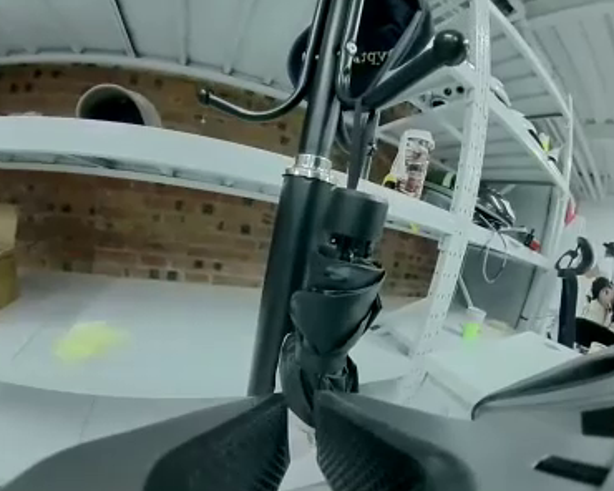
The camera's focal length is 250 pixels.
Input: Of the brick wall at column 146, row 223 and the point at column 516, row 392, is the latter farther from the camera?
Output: no
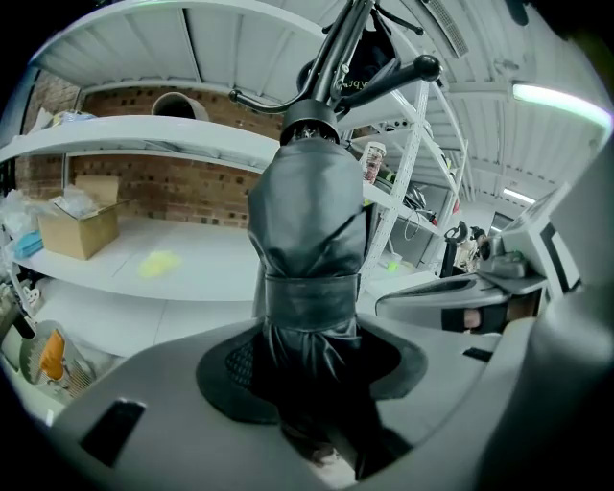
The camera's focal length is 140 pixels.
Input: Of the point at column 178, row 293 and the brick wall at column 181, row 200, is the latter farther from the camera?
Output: yes
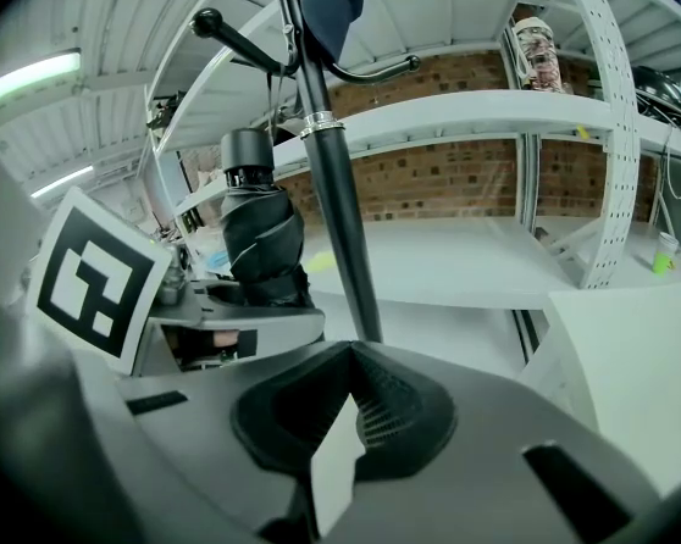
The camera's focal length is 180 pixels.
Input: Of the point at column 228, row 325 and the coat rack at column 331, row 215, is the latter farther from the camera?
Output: yes
